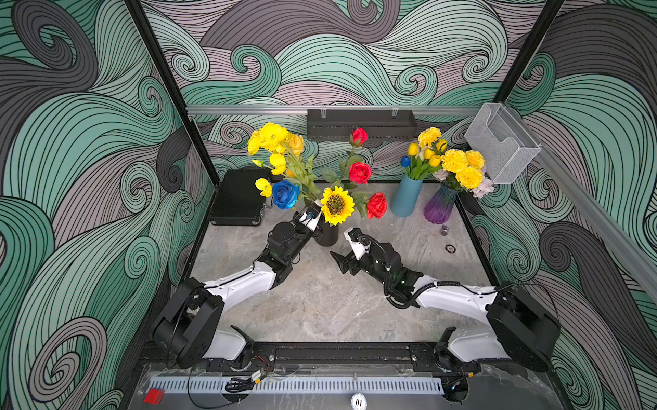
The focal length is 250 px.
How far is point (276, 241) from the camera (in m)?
0.606
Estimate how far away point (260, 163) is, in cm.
59.3
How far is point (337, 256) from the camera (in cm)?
74.6
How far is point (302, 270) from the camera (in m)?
0.941
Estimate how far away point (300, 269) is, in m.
0.942
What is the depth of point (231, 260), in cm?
97.2
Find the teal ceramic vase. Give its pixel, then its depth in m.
(405, 199), 1.041 m
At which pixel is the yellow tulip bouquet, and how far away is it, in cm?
(417, 164), 89.1 cm
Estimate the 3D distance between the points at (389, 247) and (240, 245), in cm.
62.7
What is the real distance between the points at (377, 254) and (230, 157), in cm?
85.9
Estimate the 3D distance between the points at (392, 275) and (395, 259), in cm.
4.5
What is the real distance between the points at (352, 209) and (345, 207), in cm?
2.0
